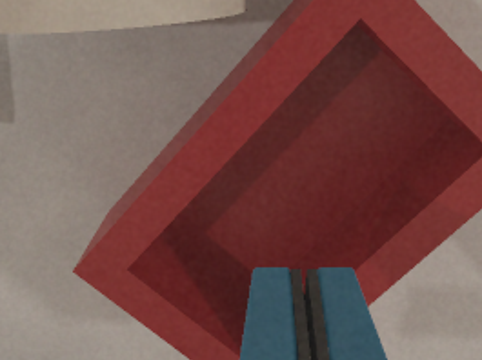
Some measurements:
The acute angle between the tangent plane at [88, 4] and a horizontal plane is 1°.
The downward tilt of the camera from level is 72°.
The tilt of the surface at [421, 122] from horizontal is 0°.
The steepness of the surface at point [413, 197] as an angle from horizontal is 90°.
